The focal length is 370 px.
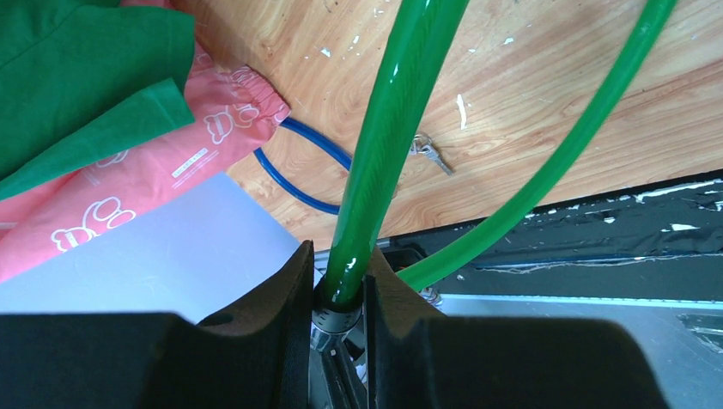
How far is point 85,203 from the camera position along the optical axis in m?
0.333

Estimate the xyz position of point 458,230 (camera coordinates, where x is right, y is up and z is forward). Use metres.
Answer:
(0.111, -0.030, 0.425)

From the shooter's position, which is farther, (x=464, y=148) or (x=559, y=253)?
(x=559, y=253)

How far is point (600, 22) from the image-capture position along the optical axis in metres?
0.203

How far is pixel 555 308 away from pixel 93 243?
29.47 inches

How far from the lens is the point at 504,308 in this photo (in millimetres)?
488

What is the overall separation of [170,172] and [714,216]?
1.460 ft

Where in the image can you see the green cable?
(384,137)

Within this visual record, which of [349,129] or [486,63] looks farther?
[349,129]

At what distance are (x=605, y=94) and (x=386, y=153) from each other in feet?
0.536

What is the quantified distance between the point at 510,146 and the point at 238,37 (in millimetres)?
303

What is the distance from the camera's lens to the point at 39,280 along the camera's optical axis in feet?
2.010

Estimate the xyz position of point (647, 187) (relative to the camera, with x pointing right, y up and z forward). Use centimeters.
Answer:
(20.2, 1.2, 26.1)

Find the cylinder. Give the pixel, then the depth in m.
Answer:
(334, 321), 0.129 m

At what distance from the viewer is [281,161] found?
21.99 inches

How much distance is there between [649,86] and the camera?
21.2cm

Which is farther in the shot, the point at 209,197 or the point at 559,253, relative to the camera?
the point at 209,197

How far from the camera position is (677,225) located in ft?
0.870

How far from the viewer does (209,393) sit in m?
0.041
